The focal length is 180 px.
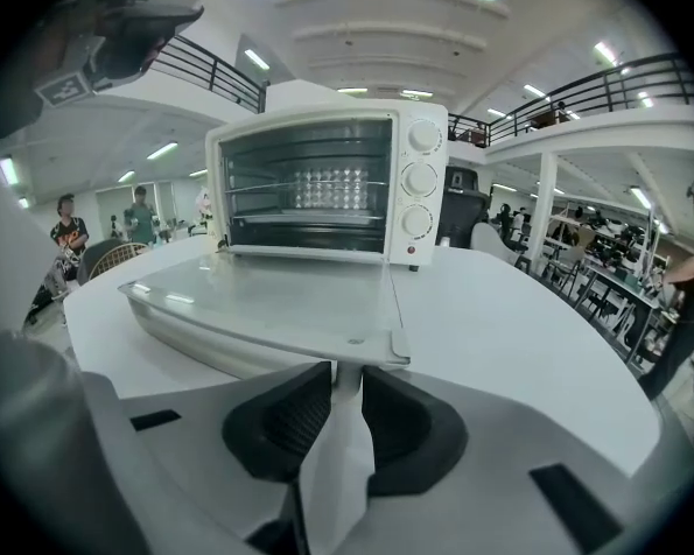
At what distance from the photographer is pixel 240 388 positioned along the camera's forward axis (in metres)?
0.06

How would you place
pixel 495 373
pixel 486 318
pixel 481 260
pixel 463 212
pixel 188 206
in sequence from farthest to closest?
pixel 188 206, pixel 463 212, pixel 481 260, pixel 486 318, pixel 495 373

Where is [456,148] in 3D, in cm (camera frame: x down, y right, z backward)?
(-321.6, 273.5, -338.2)

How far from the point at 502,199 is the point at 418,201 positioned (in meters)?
6.10

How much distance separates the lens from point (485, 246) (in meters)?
1.07

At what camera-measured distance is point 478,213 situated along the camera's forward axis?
3.443 feet

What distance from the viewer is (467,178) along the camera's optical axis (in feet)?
3.11

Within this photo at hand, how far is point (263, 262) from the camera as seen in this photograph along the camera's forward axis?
322mm

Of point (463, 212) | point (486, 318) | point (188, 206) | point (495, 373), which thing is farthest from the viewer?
point (188, 206)

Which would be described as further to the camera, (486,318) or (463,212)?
(463,212)

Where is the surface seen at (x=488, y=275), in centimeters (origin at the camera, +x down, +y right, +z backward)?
(-0.4, 30.6, -32.2)

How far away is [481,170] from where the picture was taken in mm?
3677

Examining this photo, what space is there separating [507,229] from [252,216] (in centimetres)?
397.2

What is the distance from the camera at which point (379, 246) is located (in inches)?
11.66

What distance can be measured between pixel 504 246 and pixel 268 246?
1540 mm

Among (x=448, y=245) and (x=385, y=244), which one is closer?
(x=385, y=244)

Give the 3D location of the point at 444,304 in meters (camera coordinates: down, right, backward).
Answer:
(0.039, 0.139, -0.230)

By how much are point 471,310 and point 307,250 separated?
11.08 inches

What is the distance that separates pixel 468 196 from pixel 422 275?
3.666ft

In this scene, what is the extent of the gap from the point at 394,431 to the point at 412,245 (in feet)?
0.82

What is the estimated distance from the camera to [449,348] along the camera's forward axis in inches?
6.28

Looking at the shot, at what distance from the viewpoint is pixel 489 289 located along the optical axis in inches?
10.52

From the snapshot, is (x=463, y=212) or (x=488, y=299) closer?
(x=488, y=299)
